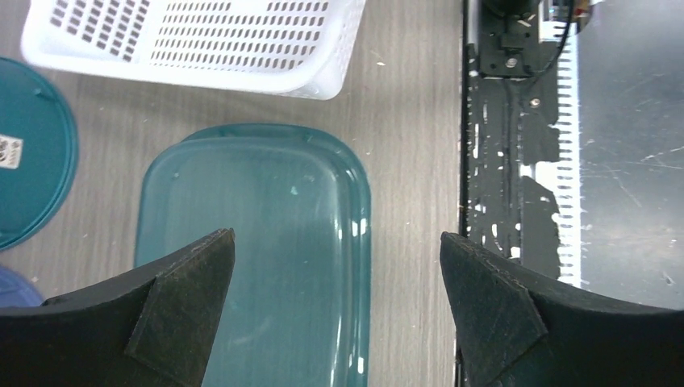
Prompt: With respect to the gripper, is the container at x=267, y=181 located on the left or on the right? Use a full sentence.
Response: To center on the container at x=267, y=181, the arm must translate left.

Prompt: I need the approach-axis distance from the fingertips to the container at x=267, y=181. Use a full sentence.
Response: Counting only the direction the gripper points, the container at x=267, y=181 is ahead of the jaw tips by 0.14 metres.

